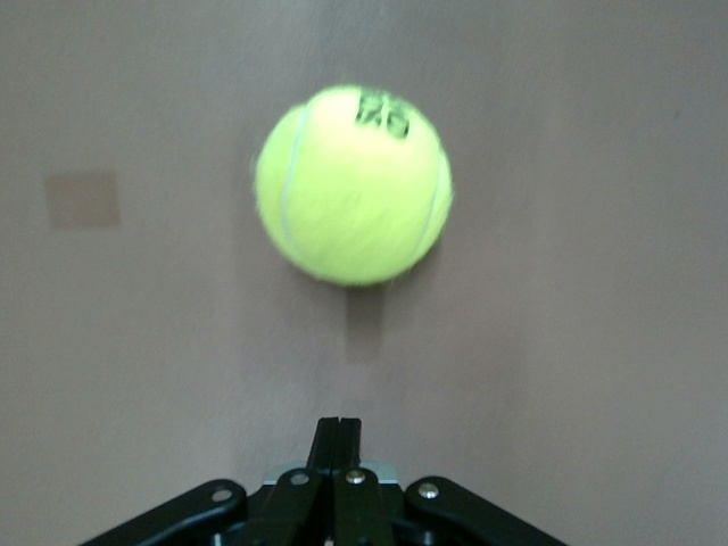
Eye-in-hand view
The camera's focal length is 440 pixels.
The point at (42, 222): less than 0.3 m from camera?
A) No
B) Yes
B
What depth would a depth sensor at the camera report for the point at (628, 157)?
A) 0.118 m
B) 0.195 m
B
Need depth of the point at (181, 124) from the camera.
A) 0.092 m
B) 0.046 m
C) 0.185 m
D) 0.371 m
C
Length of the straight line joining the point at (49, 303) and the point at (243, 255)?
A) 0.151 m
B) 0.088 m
B
